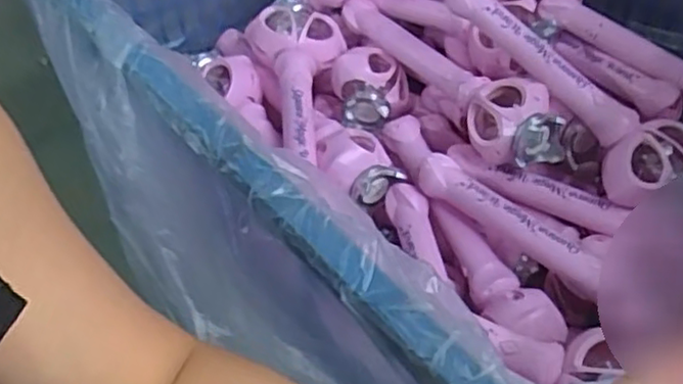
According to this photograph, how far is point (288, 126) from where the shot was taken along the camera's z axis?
800 millimetres

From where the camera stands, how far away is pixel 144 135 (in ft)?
1.81

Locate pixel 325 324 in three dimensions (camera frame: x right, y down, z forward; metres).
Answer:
(-0.011, 0.096, 0.509)

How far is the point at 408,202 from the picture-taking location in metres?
0.75

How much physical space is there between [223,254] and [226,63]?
376 mm

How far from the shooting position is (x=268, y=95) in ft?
2.84

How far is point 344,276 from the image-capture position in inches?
16.93

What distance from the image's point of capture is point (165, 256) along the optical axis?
553 mm

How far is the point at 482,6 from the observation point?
0.73 m

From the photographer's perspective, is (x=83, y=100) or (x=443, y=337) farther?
(x=83, y=100)

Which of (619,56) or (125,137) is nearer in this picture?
(125,137)

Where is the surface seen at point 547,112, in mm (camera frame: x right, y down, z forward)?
(223, -85, 715)

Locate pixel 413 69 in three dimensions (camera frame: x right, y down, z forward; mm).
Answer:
(91, -153, 843)

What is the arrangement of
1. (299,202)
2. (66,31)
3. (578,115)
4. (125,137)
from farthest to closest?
(578,115)
(66,31)
(125,137)
(299,202)

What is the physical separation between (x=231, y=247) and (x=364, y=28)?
1.511 ft

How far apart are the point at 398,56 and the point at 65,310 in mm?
645

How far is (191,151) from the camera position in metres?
0.52

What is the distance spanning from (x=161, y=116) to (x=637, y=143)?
0.48 m

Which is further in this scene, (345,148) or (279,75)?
(279,75)

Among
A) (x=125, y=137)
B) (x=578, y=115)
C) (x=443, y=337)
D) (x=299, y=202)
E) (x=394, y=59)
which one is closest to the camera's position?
(x=443, y=337)

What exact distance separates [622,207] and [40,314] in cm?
60.7

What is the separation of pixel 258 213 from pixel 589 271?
0.36 metres

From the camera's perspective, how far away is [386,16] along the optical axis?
888 millimetres
